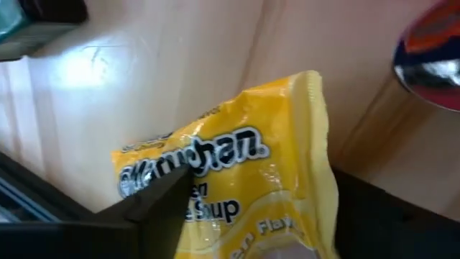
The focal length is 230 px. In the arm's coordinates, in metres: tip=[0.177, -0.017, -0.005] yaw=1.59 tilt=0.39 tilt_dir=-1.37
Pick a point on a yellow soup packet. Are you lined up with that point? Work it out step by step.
Yellow soup packet: pixel (237, 173)
Spot straight below the gripper: (253, 172)
Offset right in the picture: about 0.000 m
Offset up in the picture: about 0.014 m
Picture right, in the arm's axes = (cos(yaw), sin(yaw)) = (cos(1.59), sin(1.59)) = (-0.019, 1.000)
Picture up, in the arm's axes = (-sin(yaw), cos(yaw)) = (-1.000, -0.019)
Move = offset right * picture right + offset up * picture up = 0.000 * (-0.019, 1.000) + 0.014 * (-1.000, -0.019) = (-0.014, 0.000) m
Goal = tip + move = (0.177, -0.017) + (-0.014, 0.000) = (0.163, -0.017) m
Distance to move = sqrt((-0.014)^2 + 0.000^2) = 0.014 m
Lined up (within 0.02 m)? 0.014 < 0.02, so yes
